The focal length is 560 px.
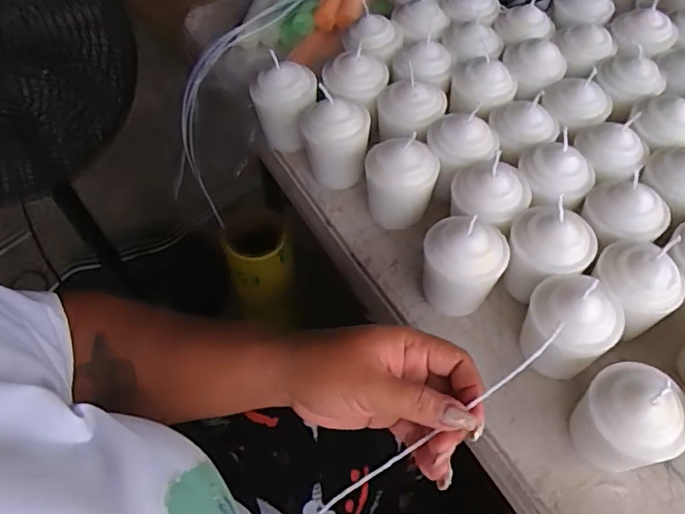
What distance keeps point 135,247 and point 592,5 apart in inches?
43.85

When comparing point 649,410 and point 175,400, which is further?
point 175,400

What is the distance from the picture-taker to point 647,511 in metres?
0.35

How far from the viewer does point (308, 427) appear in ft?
1.73

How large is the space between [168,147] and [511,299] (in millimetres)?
1181

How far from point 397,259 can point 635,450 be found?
8.60 inches

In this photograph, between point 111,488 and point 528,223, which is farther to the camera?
point 528,223

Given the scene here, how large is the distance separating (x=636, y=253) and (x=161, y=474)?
0.32 meters

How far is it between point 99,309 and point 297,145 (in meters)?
0.23

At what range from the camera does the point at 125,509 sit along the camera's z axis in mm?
235

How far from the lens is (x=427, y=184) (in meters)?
0.43

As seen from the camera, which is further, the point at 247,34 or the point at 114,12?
the point at 114,12

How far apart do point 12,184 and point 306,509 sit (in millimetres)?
658

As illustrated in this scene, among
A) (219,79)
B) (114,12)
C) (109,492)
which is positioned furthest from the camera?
(114,12)

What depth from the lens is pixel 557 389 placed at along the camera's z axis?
39.0 cm

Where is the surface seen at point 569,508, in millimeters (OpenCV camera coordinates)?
(141, 157, 350)

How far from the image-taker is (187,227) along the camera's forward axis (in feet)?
4.52

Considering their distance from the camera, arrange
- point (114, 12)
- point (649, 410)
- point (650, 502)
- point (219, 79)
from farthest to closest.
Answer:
point (114, 12) → point (219, 79) → point (650, 502) → point (649, 410)

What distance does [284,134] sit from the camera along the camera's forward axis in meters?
0.51

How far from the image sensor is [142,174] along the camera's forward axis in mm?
1357

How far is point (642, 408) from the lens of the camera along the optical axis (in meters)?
0.32

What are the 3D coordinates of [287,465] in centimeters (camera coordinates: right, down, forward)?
(-4.9, 18.5, 49.9)

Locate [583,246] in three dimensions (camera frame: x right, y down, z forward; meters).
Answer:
(0.166, -0.007, 0.388)
